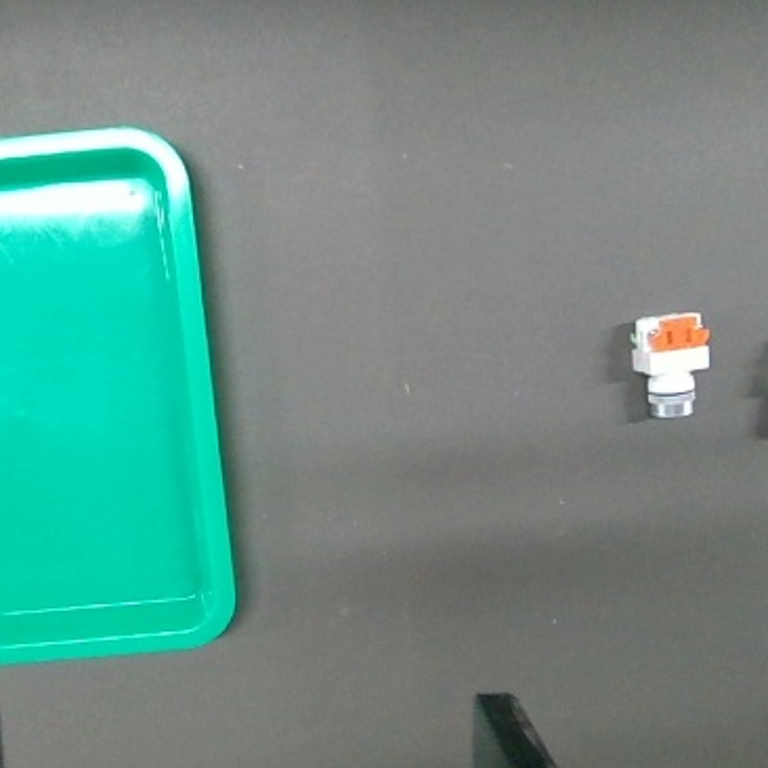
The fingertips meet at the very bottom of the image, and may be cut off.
Say how far the tool tip is from the switches near (670, 361). Measure in centimeters.
~43.1cm.
find the forward offset of the green tray near (1, 393) from the fingertips along the approach axis
Measure in centimeters.
~37.4cm.
Sideways, where's the green tray near (1, 393) compared to the fingertips (centimeters)?
18.1cm to the left.
Looking through the wrist camera, do I go up or down to face the green tray near (1, 393) head-on?
Up.
